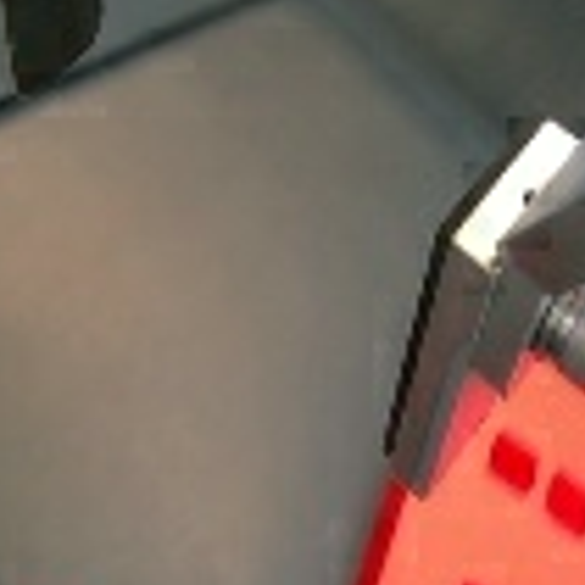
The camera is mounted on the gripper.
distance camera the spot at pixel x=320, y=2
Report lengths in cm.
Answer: 59.5
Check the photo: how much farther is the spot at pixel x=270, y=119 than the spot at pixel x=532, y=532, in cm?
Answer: 16.9
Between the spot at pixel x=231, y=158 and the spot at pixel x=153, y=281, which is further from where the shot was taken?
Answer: spot at pixel x=231, y=158
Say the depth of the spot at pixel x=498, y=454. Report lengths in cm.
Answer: 36.2
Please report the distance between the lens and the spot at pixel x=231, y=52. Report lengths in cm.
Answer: 53.2
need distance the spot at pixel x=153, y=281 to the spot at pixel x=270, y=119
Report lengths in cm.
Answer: 13.0
